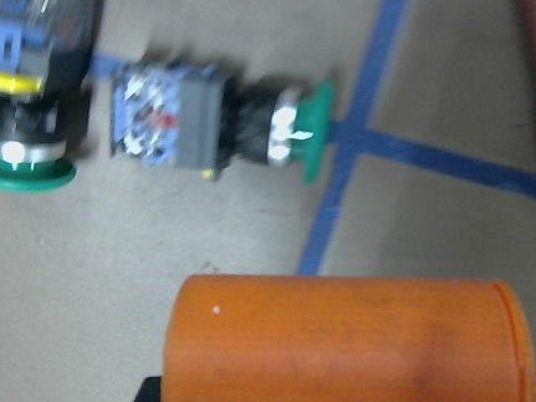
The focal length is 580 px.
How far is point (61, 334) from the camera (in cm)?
27.4
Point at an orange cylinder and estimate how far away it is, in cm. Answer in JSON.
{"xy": [368, 373], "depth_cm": 12.4}
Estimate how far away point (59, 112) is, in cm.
21.6
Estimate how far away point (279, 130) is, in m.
0.203
